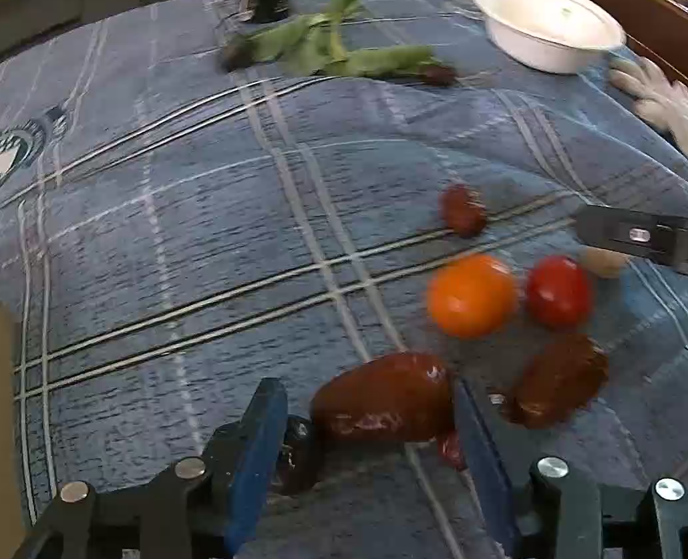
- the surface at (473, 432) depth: 3.6 in
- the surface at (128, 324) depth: 6.4 in
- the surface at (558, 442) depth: 5.2 in
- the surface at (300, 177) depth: 7.9 in
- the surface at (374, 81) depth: 9.4 in
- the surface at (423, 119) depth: 9.2 in
